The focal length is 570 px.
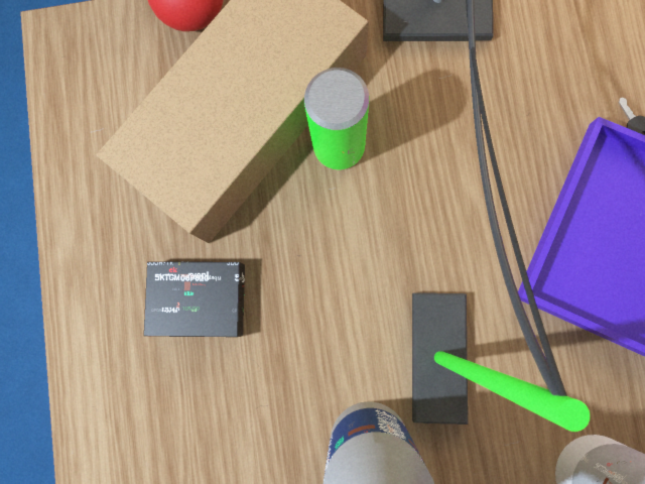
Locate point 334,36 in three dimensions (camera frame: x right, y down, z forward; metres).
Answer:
(0.011, -0.191, 0.532)

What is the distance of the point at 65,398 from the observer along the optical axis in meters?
0.571

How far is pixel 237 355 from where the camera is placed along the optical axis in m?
0.569

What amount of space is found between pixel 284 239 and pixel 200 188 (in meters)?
0.108

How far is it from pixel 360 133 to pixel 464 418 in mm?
283

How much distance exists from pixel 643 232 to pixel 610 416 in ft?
0.600

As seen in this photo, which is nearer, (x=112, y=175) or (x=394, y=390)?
(x=394, y=390)

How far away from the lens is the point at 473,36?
42.1cm

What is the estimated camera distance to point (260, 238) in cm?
58.4

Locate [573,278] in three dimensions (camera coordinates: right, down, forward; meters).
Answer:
(0.248, 0.036, 0.561)

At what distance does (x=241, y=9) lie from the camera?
53.9cm

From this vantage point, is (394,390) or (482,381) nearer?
(482,381)

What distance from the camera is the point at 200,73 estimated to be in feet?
1.748

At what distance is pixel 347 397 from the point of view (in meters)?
0.559

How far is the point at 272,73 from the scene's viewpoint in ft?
1.738

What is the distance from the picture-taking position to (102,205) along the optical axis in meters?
0.596

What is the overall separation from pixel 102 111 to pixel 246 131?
191mm

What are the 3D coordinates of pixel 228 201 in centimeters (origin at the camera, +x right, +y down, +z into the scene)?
(-9.0, -3.9, 54.4)

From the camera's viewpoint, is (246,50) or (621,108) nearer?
(246,50)

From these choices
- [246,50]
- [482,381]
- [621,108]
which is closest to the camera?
[482,381]

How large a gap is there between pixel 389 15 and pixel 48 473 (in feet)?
4.758

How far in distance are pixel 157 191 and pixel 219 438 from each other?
9.73 inches

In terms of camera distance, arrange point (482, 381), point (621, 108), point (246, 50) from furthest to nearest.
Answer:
point (621, 108), point (246, 50), point (482, 381)
